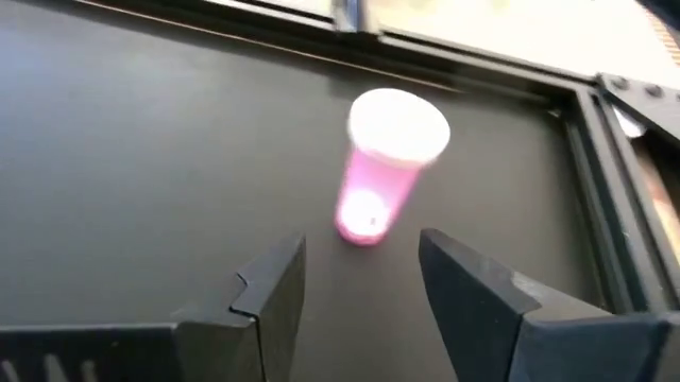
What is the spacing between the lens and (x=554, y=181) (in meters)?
0.176

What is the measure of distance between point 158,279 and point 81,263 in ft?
0.095

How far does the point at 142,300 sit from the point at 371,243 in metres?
0.086

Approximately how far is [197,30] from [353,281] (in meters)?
0.179

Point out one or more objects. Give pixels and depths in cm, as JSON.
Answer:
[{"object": "pink bottle", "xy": [384, 166], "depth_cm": 9.8}]

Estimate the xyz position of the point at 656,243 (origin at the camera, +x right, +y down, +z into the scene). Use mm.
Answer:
(132, 22, 142)

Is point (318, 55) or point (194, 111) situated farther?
point (318, 55)

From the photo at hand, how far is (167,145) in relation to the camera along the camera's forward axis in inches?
6.25

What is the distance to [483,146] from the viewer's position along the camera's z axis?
0.183 meters

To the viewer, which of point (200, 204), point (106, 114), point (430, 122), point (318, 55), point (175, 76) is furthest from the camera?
point (318, 55)

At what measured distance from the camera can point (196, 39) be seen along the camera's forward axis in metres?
0.205

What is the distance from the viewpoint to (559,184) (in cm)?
17.5

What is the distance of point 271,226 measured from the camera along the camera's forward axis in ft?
0.465

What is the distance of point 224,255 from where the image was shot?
0.132 metres

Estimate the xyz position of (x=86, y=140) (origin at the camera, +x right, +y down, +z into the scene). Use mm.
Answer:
(-114, -22, 155)

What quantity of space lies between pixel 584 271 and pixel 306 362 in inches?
4.89

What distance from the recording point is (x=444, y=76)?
0.202m

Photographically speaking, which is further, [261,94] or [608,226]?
[261,94]
